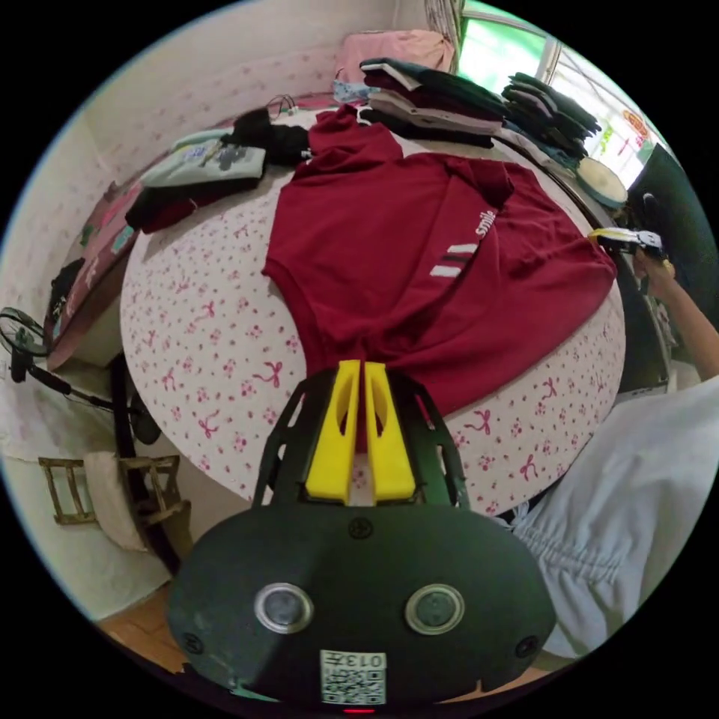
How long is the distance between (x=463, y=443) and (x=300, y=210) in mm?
388

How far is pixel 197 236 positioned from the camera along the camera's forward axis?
0.27m

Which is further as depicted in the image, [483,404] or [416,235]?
[416,235]

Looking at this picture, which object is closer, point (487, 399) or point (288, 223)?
point (487, 399)

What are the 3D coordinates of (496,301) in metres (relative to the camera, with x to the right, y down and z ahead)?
(0.177, -0.083, 0.239)

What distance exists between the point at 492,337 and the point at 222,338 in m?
0.33

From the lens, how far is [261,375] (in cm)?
21.5

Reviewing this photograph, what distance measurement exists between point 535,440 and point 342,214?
407mm

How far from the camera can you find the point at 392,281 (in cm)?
24.0

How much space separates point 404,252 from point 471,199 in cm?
22.4

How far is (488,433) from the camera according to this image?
0.20m

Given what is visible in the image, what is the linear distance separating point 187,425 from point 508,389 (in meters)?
0.39

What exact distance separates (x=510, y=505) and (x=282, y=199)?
546mm

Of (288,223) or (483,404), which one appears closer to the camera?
(483,404)

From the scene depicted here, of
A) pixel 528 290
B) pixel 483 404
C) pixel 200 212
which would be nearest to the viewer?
pixel 483 404

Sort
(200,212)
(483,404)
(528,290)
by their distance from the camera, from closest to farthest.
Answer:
(483,404) < (528,290) < (200,212)

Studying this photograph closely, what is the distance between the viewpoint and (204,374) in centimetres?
21.4

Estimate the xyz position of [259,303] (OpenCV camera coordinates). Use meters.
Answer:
(-0.127, -0.075, 0.237)

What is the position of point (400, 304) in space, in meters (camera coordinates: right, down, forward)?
(0.043, -0.067, 0.230)

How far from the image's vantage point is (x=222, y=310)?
0.23 metres

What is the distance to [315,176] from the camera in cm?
28.3

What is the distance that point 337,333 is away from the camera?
0.22m

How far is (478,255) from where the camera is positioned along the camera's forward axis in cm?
25.7
